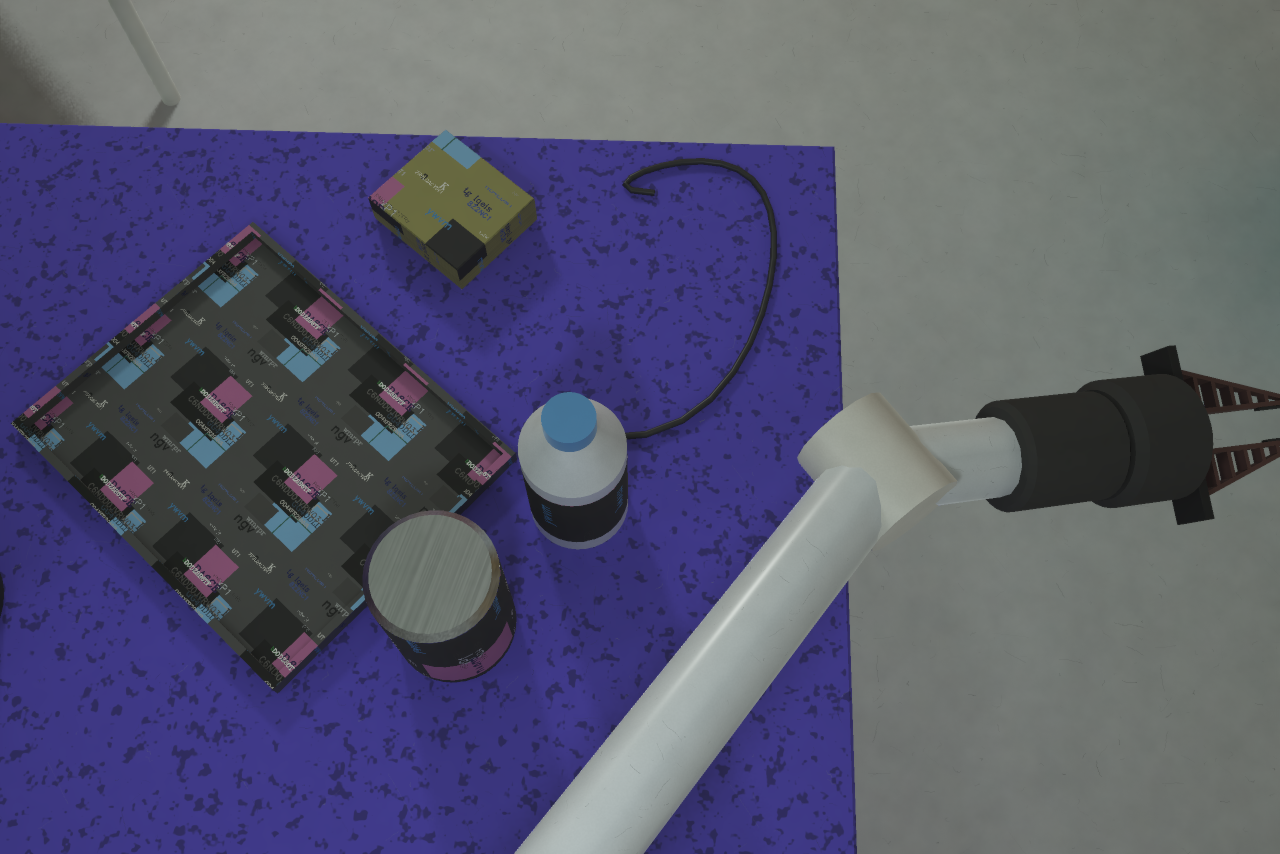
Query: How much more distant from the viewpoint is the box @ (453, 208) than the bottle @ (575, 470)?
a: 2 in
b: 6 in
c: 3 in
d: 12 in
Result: b
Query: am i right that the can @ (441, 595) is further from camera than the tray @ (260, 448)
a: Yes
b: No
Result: b
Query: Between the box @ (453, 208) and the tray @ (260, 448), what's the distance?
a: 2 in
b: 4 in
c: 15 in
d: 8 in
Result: d
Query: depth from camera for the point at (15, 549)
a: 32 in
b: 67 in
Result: a
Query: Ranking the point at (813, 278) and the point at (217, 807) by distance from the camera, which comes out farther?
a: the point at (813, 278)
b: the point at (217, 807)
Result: a
